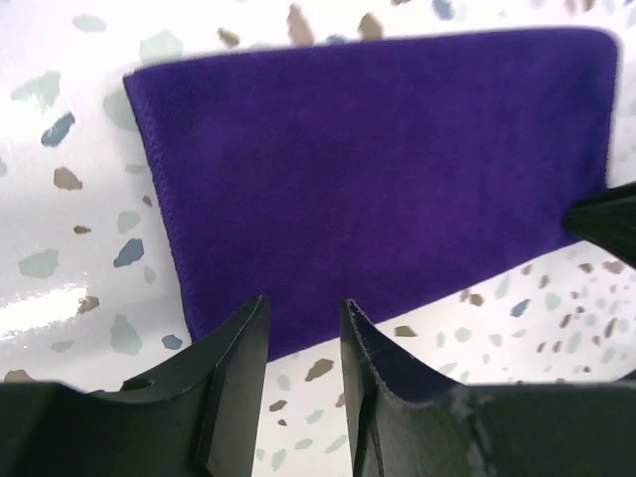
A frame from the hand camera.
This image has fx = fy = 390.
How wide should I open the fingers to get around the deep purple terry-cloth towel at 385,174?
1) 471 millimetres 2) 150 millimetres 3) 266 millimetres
2
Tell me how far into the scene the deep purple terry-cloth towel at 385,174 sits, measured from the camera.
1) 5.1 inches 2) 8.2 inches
2
